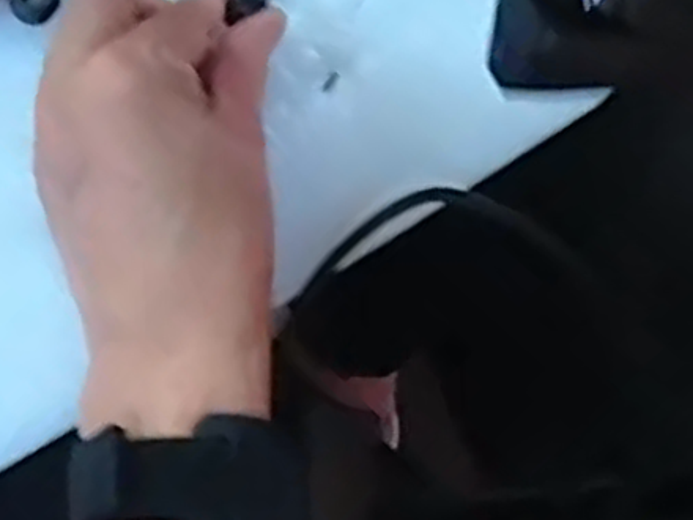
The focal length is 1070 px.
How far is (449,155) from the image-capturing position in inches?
15.65

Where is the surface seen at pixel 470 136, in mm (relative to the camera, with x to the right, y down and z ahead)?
(43, -45, 398)

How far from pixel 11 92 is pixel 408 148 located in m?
0.145

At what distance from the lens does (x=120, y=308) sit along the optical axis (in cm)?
31.1

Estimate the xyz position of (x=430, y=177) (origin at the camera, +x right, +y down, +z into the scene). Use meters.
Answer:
(0.029, -0.030, 0.396)

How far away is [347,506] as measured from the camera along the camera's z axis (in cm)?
36.4

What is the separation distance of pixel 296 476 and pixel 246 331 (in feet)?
0.161

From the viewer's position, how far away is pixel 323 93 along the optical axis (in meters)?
0.395

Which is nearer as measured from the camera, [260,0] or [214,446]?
[214,446]

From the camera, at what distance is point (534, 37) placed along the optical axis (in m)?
0.331

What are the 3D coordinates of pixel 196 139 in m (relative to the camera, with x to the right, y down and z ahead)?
(-0.045, -0.036, 0.318)

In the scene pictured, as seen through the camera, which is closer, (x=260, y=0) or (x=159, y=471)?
(x=159, y=471)

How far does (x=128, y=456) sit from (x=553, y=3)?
6.95 inches

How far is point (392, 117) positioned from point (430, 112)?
0.013m

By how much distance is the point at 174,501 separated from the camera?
0.285m

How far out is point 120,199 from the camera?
31.0 centimetres

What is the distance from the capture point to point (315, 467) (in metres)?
0.350

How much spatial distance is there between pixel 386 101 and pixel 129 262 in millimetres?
128

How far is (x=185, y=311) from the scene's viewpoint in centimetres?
30.8

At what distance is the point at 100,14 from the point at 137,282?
8.9cm
